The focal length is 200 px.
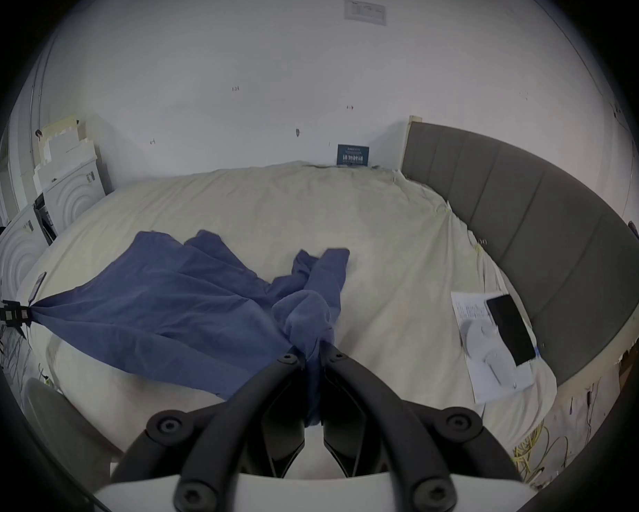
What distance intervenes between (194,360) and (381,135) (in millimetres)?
1221

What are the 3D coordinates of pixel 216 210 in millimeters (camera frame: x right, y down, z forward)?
(-313, -138, 535)

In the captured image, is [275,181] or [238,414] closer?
[238,414]

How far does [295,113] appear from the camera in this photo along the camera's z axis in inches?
34.22

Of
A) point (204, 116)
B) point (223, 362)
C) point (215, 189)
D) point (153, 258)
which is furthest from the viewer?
point (204, 116)

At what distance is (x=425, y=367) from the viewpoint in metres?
0.224

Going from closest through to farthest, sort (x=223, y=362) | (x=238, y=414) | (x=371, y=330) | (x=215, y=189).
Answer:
1. (x=238, y=414)
2. (x=223, y=362)
3. (x=371, y=330)
4. (x=215, y=189)

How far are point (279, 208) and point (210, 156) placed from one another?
0.835 metres

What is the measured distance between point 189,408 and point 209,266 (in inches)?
9.49

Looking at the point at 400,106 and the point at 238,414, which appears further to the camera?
the point at 400,106

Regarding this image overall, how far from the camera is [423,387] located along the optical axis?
202 millimetres

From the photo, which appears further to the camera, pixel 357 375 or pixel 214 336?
pixel 214 336

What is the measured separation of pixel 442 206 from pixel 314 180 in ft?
1.584

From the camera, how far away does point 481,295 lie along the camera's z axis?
0.313 meters

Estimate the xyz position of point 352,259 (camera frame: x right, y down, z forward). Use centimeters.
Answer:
(6.5, 0.7, 38.6)

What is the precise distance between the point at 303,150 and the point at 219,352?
1.068 m

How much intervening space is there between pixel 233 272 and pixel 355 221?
0.319 m

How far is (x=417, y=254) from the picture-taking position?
0.394m

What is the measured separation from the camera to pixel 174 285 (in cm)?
27.2

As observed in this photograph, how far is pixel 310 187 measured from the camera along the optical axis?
671mm

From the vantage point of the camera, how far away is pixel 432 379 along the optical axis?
20.9cm

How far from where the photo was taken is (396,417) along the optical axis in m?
0.044

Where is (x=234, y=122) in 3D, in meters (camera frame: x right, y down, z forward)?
(-0.465, -0.745, 0.868)
